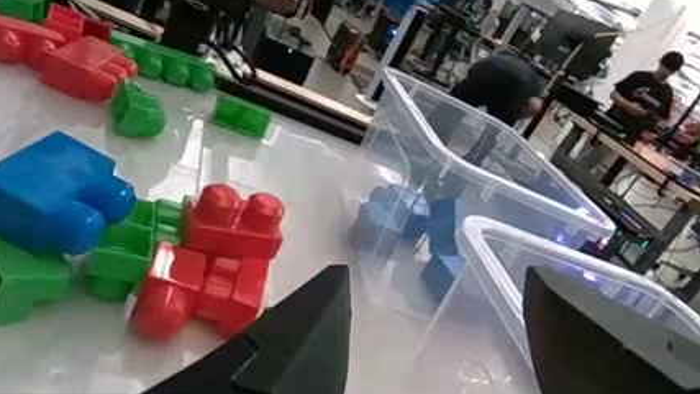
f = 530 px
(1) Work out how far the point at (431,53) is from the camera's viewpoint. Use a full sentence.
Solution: The camera sees the point at (431,53) at a depth of 4.72 meters.
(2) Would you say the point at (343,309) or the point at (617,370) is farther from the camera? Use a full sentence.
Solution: Of the point at (343,309) and the point at (617,370), the one sitting further away is the point at (343,309).
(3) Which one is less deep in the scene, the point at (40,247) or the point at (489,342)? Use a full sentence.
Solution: When the point at (40,247) and the point at (489,342) are compared by distance to the camera, the closer is the point at (489,342).
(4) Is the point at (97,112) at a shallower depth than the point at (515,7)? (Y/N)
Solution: Y
